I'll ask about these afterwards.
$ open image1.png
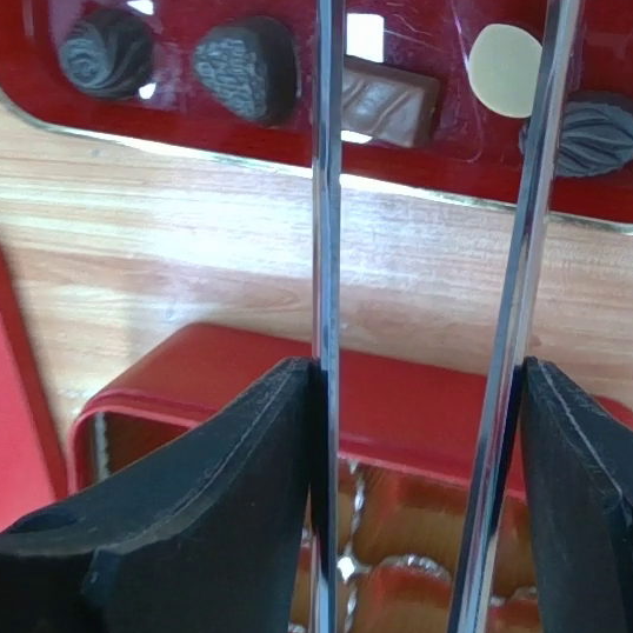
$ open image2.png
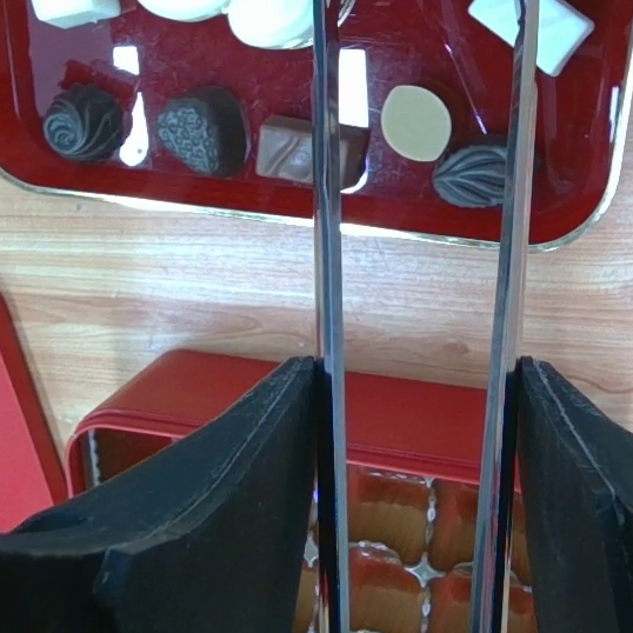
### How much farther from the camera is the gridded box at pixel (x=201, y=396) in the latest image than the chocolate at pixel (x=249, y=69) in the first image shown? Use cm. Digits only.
5.6

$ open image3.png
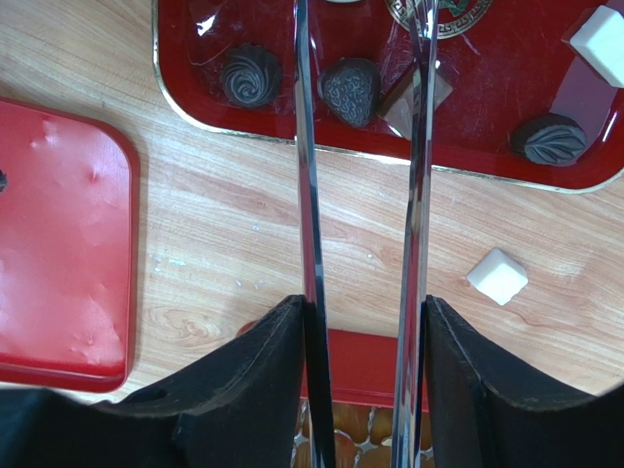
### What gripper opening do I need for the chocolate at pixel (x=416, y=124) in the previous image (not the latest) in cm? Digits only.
2.4

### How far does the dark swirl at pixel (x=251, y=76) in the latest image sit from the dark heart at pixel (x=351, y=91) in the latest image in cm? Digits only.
4.6

